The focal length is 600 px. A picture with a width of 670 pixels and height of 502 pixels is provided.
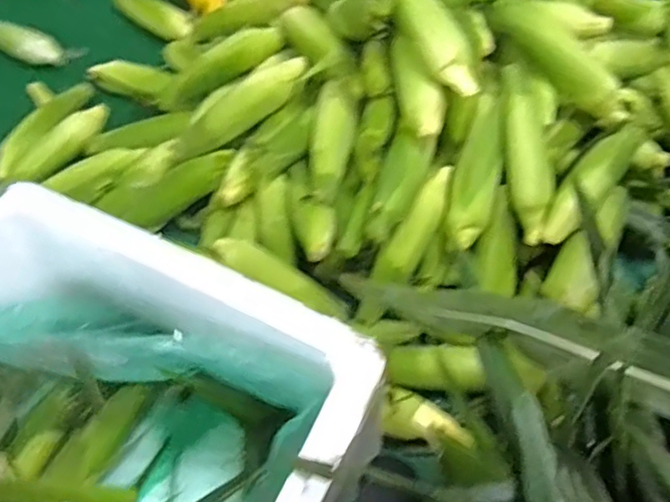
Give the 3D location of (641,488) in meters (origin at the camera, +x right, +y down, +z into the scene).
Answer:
(0.188, 0.146, 0.361)

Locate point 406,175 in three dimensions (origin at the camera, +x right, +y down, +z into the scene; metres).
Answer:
(0.096, -0.100, 0.802)

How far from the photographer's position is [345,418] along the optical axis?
1.643 ft

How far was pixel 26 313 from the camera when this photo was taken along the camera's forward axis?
652mm

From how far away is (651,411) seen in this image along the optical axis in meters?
0.373

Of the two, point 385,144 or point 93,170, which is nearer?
point 385,144

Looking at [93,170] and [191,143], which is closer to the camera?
[191,143]

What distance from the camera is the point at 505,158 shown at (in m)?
0.804

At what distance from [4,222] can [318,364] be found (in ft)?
1.226

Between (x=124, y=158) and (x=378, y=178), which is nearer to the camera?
(x=378, y=178)

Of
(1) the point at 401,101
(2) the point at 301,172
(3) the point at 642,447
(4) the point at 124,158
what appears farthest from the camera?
(4) the point at 124,158

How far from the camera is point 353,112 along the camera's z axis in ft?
2.830

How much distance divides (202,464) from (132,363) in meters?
0.249

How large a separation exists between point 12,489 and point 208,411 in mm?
304

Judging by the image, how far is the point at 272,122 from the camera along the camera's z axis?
3.063ft

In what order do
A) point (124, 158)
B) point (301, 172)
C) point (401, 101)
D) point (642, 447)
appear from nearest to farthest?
point (642, 447), point (401, 101), point (301, 172), point (124, 158)

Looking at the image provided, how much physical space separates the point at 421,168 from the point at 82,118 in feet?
2.065

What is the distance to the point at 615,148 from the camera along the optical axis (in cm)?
79.6

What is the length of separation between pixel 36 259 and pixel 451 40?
554mm

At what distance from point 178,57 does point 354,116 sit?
18.69 inches

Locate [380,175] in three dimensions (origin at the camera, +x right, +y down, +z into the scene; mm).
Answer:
(61, -102, 817)

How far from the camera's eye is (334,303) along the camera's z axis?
0.825m

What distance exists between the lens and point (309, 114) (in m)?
0.914
